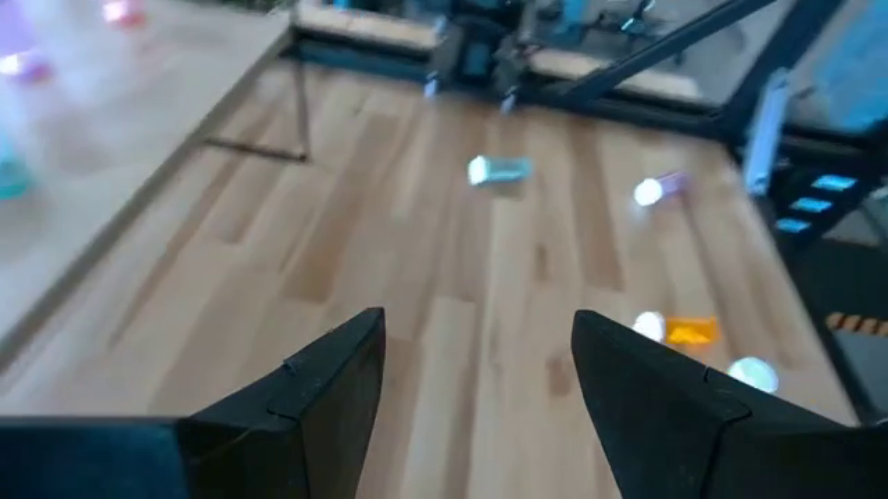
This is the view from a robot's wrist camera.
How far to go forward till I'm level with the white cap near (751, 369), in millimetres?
172 millimetres
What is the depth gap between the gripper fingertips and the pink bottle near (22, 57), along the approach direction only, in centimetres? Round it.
20 centimetres
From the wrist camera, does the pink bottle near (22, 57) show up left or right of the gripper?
left
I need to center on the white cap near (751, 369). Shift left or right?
right
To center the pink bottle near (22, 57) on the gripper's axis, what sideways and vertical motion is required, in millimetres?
274 millimetres left, 75 millimetres up
